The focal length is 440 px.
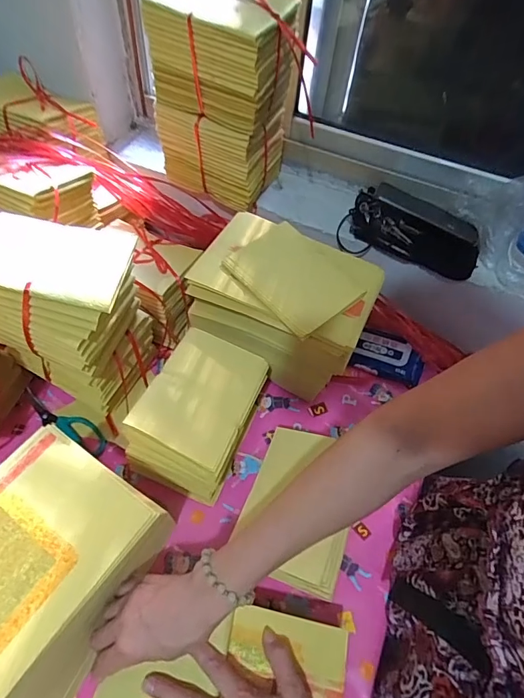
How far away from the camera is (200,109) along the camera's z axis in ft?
2.052

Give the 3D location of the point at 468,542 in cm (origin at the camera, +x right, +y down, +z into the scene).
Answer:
(19.6, 18.4, 42.1)

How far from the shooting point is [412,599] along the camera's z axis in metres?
0.442

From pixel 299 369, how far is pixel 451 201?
0.358 meters

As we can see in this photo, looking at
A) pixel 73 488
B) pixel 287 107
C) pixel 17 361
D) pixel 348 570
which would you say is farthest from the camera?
pixel 287 107

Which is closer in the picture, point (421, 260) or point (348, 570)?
point (348, 570)

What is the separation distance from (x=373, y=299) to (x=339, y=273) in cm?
5.8

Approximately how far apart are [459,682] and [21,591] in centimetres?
37.9

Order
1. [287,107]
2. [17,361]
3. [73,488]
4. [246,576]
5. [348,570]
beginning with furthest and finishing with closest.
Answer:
[287,107], [17,361], [348,570], [73,488], [246,576]

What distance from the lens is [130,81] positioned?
0.813 metres

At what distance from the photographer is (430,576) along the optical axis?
0.433 metres

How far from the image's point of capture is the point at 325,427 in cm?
65.9

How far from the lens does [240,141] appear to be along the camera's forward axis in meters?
0.632

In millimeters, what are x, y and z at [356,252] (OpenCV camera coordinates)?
(151, -155, 696)

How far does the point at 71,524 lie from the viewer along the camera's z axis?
41.1 cm

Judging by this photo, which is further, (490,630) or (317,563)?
(317,563)

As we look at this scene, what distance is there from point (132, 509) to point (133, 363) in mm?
249

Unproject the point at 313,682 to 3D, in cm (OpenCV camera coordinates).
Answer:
(5.1, 32.7, 43.2)

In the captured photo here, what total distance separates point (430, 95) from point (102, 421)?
36.38 inches

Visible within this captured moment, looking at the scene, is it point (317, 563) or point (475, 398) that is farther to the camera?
point (317, 563)

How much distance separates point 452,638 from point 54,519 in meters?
0.372

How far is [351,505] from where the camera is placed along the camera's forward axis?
37.4cm

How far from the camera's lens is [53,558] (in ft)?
1.294
